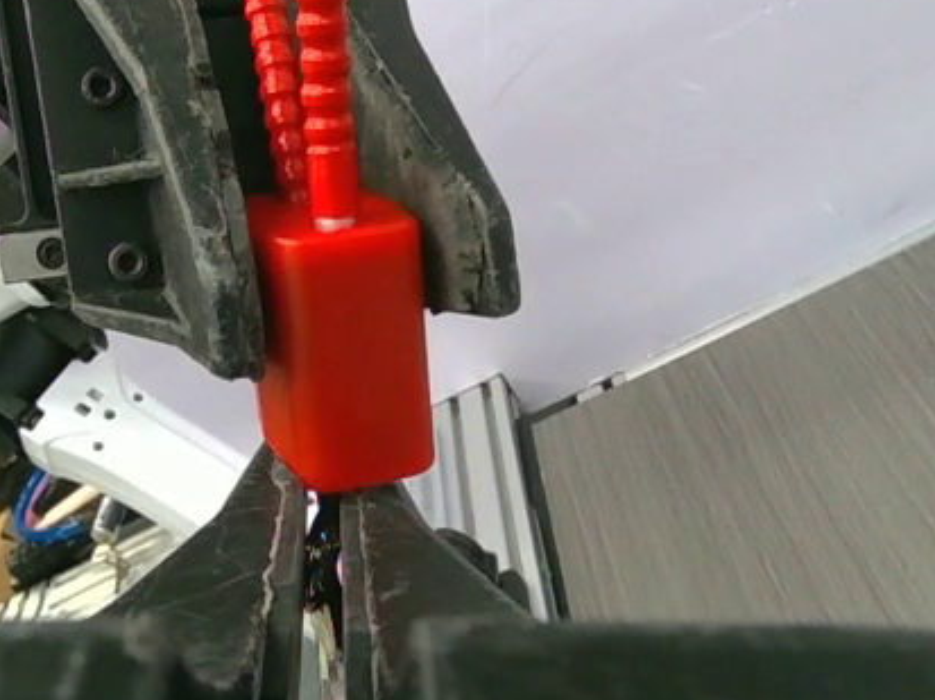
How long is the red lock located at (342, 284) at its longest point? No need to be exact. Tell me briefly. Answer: Maybe 3 cm.
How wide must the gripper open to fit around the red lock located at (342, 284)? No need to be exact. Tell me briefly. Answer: The red lock located at (342, 284): about 2 cm.
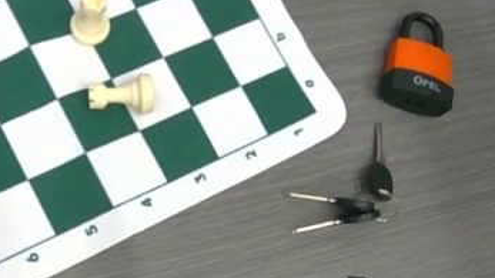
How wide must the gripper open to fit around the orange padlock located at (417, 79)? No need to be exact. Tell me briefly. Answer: The orange padlock located at (417, 79): about 4 cm.
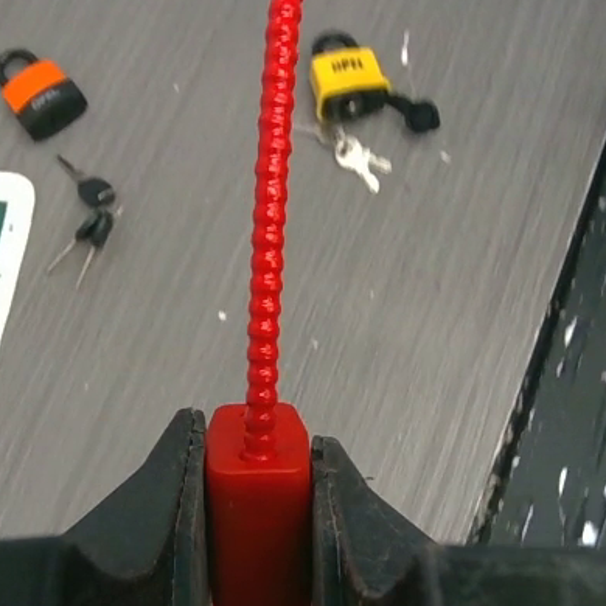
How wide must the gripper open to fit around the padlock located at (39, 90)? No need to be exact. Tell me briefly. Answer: The padlock located at (39, 90): about 4 cm.
